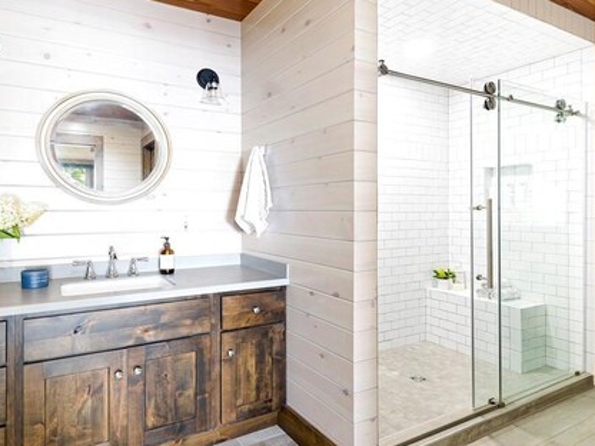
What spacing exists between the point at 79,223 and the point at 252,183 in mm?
1034

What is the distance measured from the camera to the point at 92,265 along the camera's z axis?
2153mm

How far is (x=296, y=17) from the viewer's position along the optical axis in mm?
2070

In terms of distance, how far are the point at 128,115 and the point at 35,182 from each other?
65 centimetres

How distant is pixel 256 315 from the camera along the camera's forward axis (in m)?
2.17

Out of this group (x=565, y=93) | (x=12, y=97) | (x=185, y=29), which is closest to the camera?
(x=12, y=97)

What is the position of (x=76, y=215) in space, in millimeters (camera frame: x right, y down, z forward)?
(-1288, -48, 2167)

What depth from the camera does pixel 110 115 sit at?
225 cm

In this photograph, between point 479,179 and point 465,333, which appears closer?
point 479,179

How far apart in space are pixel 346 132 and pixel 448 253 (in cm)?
252

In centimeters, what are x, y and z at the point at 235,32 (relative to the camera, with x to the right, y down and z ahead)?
(-45, -135, 265)

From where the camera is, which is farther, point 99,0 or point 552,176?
point 552,176

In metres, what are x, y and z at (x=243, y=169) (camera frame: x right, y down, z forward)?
(-0.39, -0.38, 2.70)

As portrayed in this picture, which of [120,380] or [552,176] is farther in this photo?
[552,176]

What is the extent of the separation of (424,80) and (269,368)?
1.82 m

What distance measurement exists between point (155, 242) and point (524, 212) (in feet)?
7.78

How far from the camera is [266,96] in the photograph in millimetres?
2366

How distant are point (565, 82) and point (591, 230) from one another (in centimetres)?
112

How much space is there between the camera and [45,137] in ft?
6.70

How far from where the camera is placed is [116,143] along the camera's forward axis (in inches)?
89.6

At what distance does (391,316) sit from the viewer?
3.52 metres

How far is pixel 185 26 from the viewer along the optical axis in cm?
245

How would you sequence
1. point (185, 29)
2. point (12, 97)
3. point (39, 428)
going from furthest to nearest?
1. point (185, 29)
2. point (12, 97)
3. point (39, 428)
